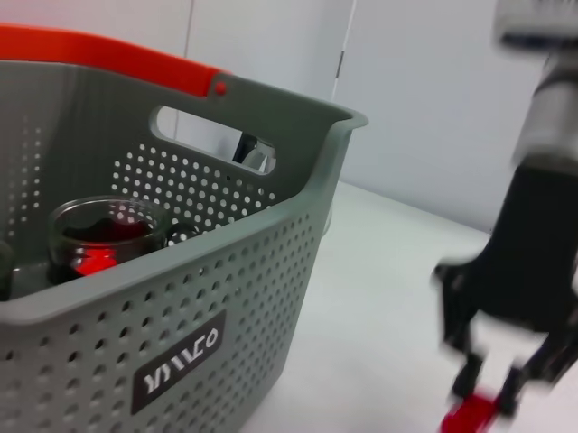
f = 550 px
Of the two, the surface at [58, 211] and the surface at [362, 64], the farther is the surface at [362, 64].
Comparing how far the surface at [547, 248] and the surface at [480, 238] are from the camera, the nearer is the surface at [547, 248].
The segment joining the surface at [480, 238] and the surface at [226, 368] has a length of 60.9 cm.
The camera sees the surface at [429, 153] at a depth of 86.1 cm.
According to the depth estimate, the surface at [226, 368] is 27.0 cm from the camera.
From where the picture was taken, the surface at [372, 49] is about 85.5 cm away.
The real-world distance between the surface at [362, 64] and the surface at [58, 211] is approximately 62.1 cm.
